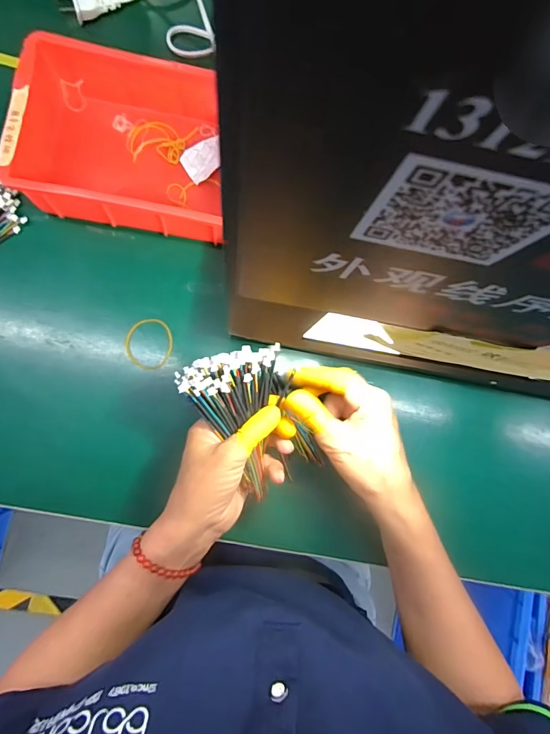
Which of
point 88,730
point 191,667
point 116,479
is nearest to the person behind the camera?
point 88,730

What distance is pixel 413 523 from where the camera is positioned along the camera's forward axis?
29.5 cm

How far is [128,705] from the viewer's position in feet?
0.72

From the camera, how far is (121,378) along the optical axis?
0.36 m

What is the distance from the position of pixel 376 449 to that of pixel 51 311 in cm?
31.4

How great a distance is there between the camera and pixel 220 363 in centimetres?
30.8

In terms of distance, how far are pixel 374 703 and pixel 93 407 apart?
1.003 feet

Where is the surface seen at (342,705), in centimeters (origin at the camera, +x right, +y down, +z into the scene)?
(3.9, 19.7, 23.1)

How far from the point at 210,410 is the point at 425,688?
237mm

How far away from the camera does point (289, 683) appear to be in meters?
0.24

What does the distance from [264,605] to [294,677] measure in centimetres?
6.1

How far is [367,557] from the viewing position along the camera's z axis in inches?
15.36

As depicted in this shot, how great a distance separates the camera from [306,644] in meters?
0.27

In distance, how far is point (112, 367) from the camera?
1.199 ft

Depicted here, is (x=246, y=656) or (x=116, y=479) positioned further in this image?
(x=116, y=479)

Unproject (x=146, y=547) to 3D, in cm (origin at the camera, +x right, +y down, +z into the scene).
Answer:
(-9.7, 13.6, 29.8)

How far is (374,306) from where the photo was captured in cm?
12.8

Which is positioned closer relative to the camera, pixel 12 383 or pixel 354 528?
pixel 12 383

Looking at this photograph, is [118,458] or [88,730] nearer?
[88,730]

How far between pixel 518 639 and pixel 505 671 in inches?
19.40

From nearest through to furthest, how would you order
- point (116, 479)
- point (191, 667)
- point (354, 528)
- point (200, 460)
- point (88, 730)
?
1. point (88, 730)
2. point (191, 667)
3. point (200, 460)
4. point (116, 479)
5. point (354, 528)

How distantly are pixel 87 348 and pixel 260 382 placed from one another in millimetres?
170

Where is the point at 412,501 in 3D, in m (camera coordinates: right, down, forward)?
(0.103, 0.100, 0.296)
